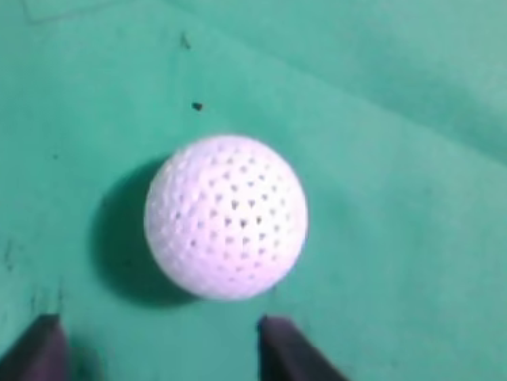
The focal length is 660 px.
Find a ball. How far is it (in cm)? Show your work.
Pixel: (227, 216)
Edges: (145, 218), (307, 218)
Span in the image = 307 − 145 = 162 px
True span ≈ 3.9 cm
Distance from the camera = focal length × true span ÷ span in the image = 660 × 3.9 ÷ 162 = 15.9 cm
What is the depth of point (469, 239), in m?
0.19
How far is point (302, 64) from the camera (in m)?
0.18
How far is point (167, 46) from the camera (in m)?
0.18
